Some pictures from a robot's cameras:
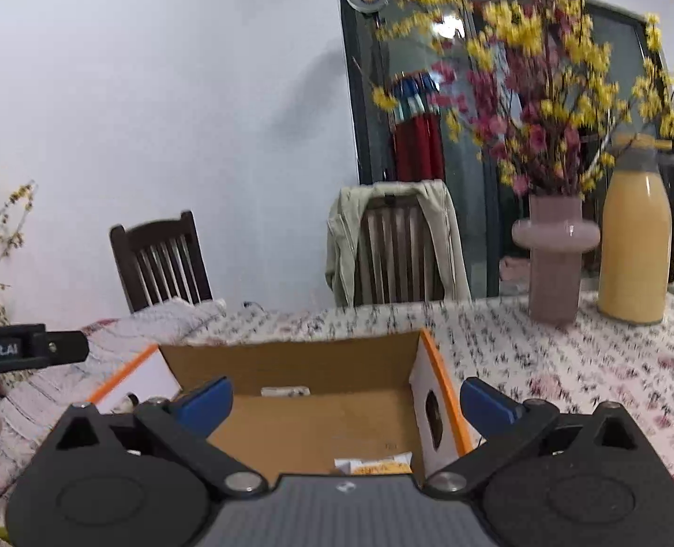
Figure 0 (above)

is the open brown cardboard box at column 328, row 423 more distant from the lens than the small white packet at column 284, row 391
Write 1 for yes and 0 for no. 0
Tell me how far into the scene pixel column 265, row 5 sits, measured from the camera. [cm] approx. 159.3 cm
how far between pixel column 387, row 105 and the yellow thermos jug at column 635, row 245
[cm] approx. 46.9 cm
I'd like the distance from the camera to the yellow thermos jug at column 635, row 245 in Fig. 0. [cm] approx. 39.8 cm
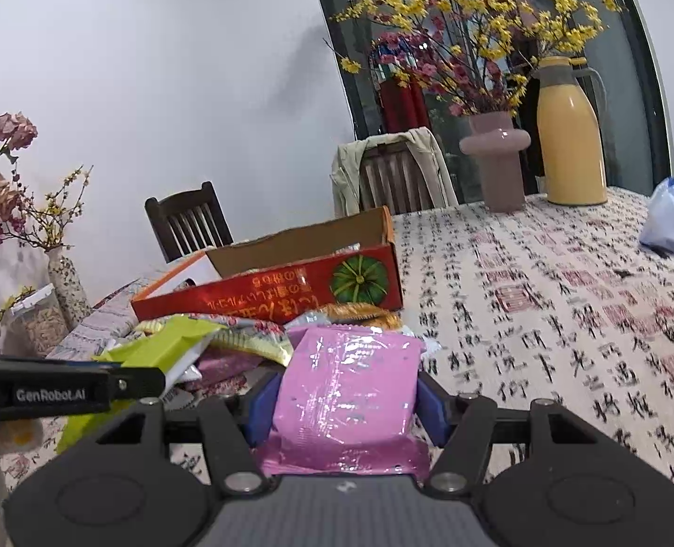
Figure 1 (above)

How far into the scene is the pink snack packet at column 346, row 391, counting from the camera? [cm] approx. 12.1 cm
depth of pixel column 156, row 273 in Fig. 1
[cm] approx. 76.9 cm
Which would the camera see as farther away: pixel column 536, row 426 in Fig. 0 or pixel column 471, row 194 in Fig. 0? pixel column 471, row 194 in Fig. 0
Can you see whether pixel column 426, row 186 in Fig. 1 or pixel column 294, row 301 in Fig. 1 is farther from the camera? pixel column 426, row 186 in Fig. 1
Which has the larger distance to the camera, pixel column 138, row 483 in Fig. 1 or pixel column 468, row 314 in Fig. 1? pixel column 468, row 314 in Fig. 1
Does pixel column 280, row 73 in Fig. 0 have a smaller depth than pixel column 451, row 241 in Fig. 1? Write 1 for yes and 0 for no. 0
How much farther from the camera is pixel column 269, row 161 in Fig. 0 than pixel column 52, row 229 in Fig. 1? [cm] 122.1 cm
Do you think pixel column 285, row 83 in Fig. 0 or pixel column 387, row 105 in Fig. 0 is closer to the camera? pixel column 387, row 105 in Fig. 0
